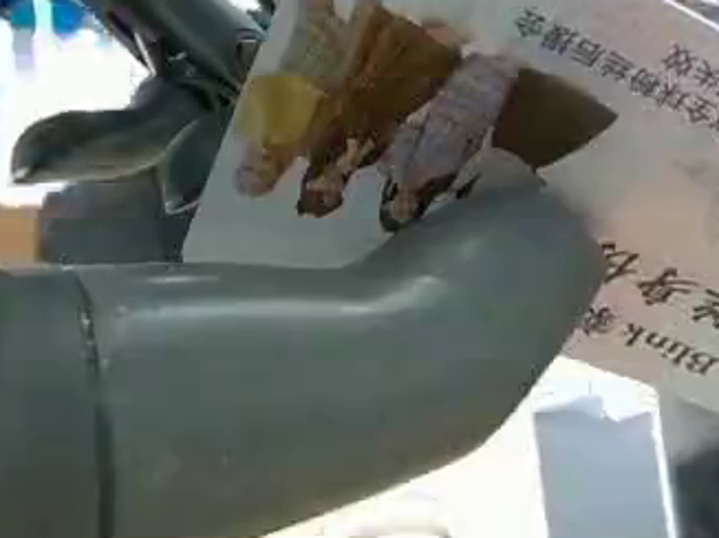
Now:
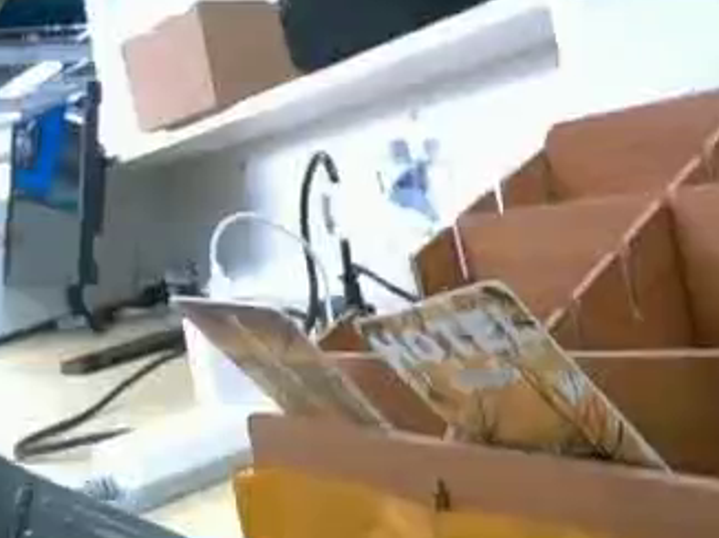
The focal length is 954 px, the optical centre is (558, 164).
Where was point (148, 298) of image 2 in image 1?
out of view
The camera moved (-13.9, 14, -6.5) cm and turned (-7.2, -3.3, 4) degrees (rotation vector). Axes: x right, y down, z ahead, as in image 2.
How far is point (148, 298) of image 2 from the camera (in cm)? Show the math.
Same point in image 1: out of view, so can't triangulate
Estimated depth ≈ 140.5 cm
